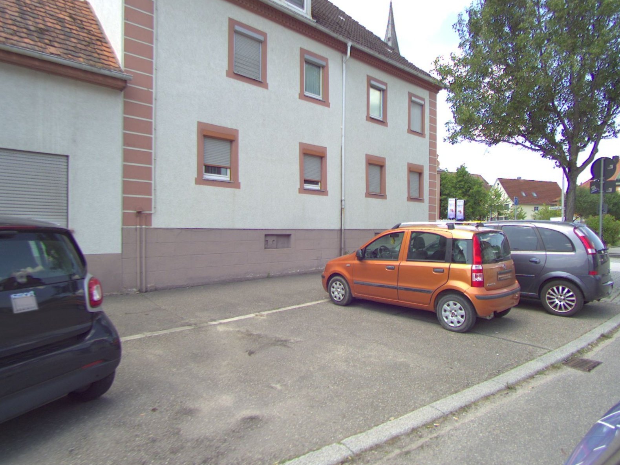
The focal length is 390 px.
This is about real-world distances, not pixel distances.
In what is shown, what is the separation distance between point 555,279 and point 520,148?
4133 millimetres

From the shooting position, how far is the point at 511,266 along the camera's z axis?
6.10m

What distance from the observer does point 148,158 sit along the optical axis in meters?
8.35

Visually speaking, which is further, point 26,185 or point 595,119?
point 595,119

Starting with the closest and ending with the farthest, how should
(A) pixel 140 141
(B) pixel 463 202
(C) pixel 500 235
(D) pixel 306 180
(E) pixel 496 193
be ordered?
(C) pixel 500 235 → (A) pixel 140 141 → (D) pixel 306 180 → (B) pixel 463 202 → (E) pixel 496 193

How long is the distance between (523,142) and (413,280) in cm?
567

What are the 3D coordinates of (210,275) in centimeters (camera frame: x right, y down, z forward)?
(-241, 100, 937)

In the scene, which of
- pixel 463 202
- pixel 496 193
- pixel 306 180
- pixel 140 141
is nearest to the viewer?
pixel 140 141

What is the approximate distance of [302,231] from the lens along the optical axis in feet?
37.7

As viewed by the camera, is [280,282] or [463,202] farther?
[463,202]

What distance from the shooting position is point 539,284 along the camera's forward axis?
21.4 feet

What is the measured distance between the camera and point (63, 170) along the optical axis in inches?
285

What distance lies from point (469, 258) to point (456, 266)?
0.20m

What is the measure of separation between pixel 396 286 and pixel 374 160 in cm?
805

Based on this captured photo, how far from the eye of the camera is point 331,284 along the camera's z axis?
7593 mm

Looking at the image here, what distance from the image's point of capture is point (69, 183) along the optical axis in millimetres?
7285

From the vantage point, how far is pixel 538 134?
10865mm

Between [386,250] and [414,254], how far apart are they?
966 mm

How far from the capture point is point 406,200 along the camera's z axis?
15.1 meters

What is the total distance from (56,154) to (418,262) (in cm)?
682

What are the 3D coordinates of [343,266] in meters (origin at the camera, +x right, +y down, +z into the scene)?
(0.63, 0.61, 7.35)

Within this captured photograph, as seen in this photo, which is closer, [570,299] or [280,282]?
[570,299]

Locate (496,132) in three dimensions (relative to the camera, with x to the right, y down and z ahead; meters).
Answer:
(4.72, -2.43, 10.04)
